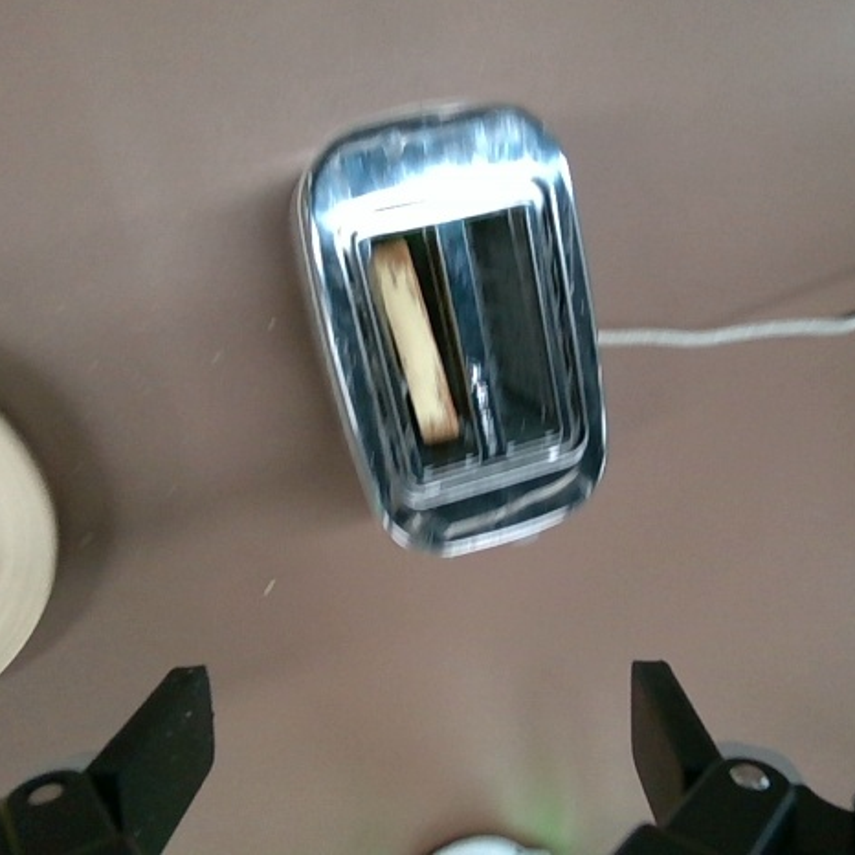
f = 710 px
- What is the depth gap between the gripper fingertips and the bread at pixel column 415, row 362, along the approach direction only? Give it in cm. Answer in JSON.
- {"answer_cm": 23.9}
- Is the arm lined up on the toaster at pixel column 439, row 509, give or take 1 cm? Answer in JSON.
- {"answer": false}
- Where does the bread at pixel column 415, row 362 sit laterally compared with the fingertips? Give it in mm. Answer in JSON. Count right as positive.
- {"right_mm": -17}
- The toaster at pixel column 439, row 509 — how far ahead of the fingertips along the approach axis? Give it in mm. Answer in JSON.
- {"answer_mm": 254}
